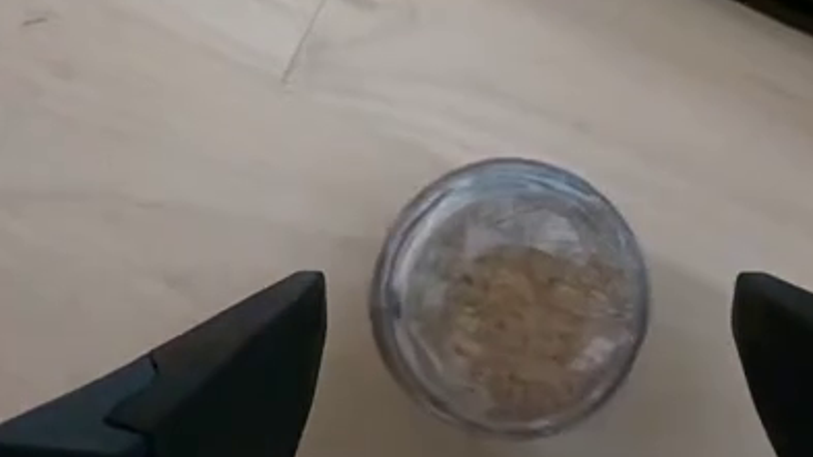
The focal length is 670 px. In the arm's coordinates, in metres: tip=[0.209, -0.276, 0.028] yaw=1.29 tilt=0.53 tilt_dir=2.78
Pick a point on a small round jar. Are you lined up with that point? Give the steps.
Small round jar: at (512, 271)
Spot straight below the gripper: (533, 294)
Gap right in the picture: about -0.006 m
Gap up in the picture: about 0.002 m
Picture right, in the arm's axes = (cos(yaw), sin(yaw)) = (cos(1.29), sin(1.29)) = (0.277, 0.961)
Picture up, in the arm's axes = (-sin(yaw), cos(yaw)) = (-0.961, 0.277)
Move = gap right * picture right + gap up * picture up = -0.006 * (0.277, 0.961) + 0.002 * (-0.961, 0.277) = (-0.004, -0.005) m
Goal = tip + move = (0.209, -0.276) + (-0.004, -0.005) = (0.205, -0.281) m
Distance to move = sqrt((-0.004)^2 + (-0.005)^2) = 0.006 m
Lined up (within 0.02 m)? 0.006 < 0.02, so yes
